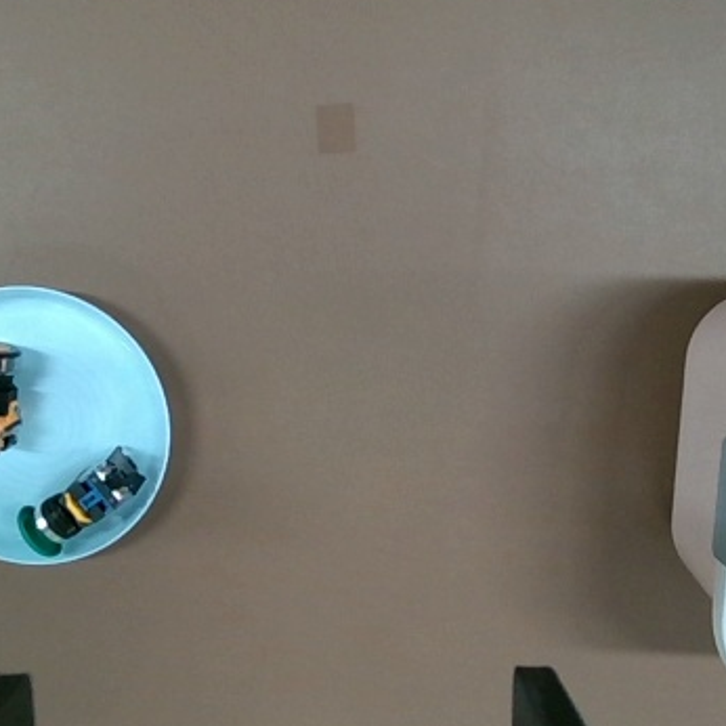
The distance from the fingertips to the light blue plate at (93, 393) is 40.4cm.
